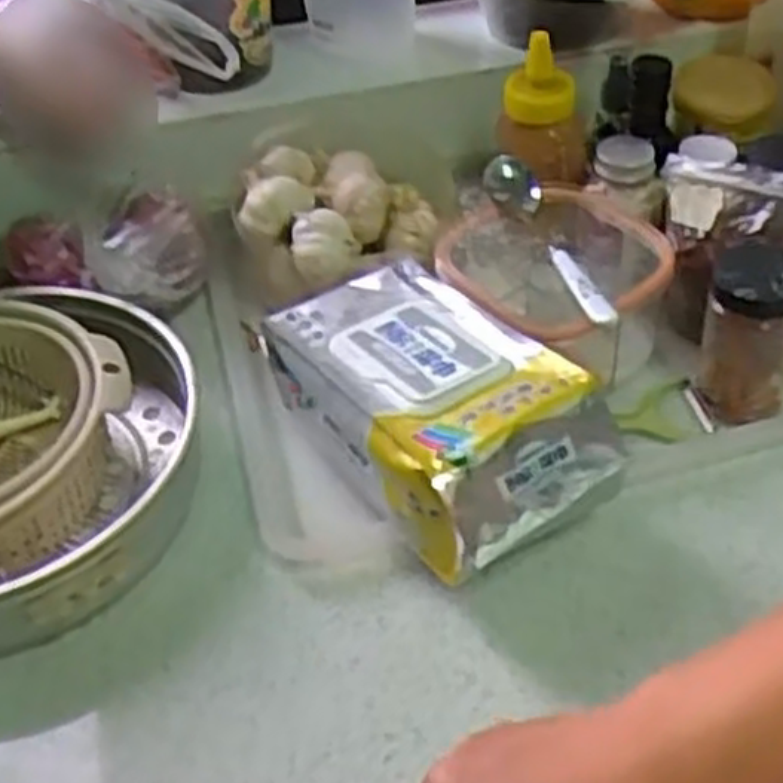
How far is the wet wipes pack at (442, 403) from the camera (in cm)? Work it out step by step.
Edges: (349, 279), (546, 535)
Physical size: about 19.8 cm
Size in the image = sqrt((546 - 349)^2 + (535 - 279)^2) = 323 px
Focal length: about 1110 px
Depth = focal length * physical size / size in the image = 1110 * 19.8 / 323 = 68.0 cm
